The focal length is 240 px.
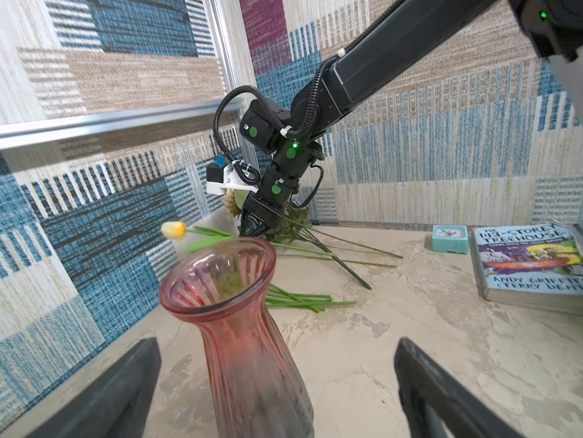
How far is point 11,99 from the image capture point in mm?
355

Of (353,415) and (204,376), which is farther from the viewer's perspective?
(204,376)

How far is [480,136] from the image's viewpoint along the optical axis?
54.4 cm

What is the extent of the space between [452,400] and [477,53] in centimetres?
62.8

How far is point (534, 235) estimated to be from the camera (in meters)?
0.48

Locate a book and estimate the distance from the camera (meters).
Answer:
(539, 265), 0.417 meters

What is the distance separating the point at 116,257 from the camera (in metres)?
0.51

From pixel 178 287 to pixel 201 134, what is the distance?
579 millimetres

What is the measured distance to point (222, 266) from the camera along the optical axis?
0.24 meters

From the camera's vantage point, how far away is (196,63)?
0.65m

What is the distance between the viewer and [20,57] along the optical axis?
358 millimetres

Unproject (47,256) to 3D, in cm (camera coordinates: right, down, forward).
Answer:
(-43.9, 6.3, 40.9)

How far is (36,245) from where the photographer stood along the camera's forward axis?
39.6 cm

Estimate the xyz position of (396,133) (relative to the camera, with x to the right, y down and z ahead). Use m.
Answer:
(0.255, -0.196, 0.615)

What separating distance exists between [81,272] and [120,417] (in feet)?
1.72

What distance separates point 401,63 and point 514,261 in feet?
1.21

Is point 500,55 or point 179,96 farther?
point 179,96

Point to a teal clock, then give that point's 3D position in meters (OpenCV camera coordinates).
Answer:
(449, 238), at (0.317, 0.036, 0.522)

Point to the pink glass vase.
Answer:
[237,322]

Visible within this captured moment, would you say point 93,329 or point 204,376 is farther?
point 93,329
